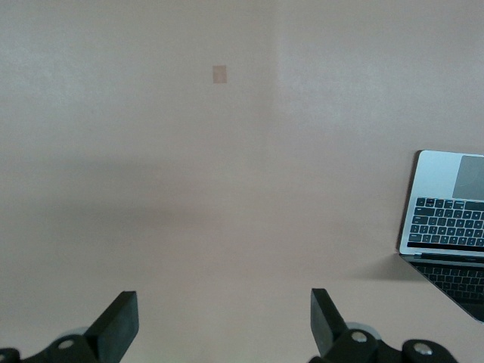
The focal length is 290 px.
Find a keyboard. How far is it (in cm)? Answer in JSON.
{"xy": [444, 222], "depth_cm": 57.6}
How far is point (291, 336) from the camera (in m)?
0.62
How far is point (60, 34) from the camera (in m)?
0.49
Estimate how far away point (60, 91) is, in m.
0.51
